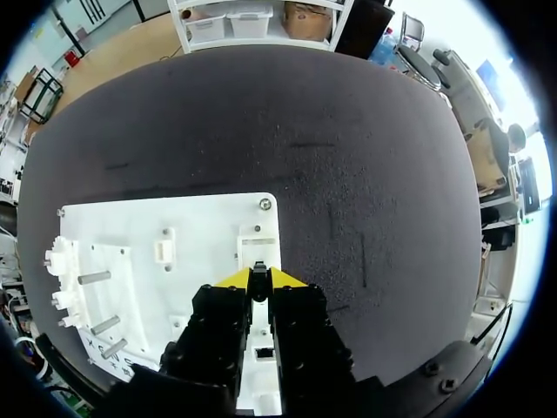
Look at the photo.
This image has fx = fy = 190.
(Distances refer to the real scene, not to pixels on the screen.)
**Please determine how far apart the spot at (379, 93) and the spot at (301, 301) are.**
27.2 centimeters

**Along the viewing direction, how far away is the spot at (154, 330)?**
12.1 centimeters

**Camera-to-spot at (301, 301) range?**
7.3 centimeters

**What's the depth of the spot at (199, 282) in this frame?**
13.4 centimeters

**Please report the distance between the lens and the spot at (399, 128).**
18.3 centimeters

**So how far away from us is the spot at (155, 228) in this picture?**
13.9 centimeters

